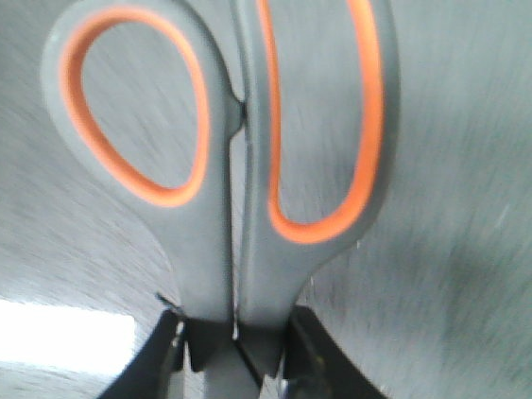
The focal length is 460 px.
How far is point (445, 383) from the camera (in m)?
0.269
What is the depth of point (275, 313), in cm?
11.0
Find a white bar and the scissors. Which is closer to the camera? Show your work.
White bar: at (75, 339), depth ≈ 26.2 cm
Scissors: at (270, 338), depth ≈ 10.3 cm
Comparison: 10.3 < 26.2
Closer to the camera: scissors
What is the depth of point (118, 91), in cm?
27.1
